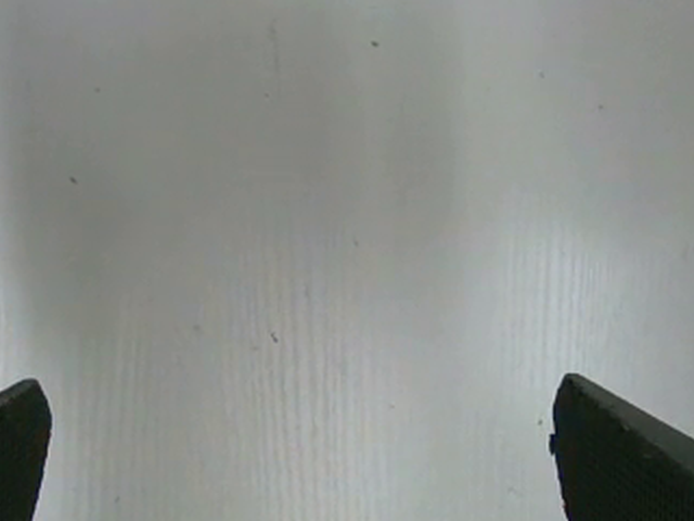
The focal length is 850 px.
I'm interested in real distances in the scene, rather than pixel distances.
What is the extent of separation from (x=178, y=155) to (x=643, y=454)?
213 millimetres

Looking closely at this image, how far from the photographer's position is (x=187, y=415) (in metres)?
0.297

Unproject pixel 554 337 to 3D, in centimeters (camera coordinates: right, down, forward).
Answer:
(8.3, 3.1, 34.4)

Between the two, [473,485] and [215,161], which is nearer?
[215,161]

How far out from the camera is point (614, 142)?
347mm

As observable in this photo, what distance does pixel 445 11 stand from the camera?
31.8 centimetres

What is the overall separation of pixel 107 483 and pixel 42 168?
0.361 ft

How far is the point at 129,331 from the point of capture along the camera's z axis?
28.8 centimetres

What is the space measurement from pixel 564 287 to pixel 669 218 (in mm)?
56

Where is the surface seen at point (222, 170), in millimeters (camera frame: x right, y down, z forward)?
(-44, -31, 295)

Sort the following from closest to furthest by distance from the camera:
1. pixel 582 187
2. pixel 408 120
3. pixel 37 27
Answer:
pixel 37 27, pixel 408 120, pixel 582 187

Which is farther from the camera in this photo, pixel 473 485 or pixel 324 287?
pixel 473 485

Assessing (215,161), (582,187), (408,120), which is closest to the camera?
(215,161)

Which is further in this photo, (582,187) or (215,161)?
(582,187)

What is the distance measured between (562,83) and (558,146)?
2.4 cm

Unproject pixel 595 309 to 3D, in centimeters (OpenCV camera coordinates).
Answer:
(10.0, 2.0, 35.0)

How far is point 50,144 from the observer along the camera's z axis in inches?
10.84

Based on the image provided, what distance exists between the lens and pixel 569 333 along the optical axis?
1.137ft

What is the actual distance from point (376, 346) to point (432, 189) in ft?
0.204

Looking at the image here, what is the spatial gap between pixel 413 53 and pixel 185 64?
0.084 metres

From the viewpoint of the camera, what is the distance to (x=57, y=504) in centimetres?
28.5

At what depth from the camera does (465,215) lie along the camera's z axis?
32.7cm

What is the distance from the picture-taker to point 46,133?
0.275 meters
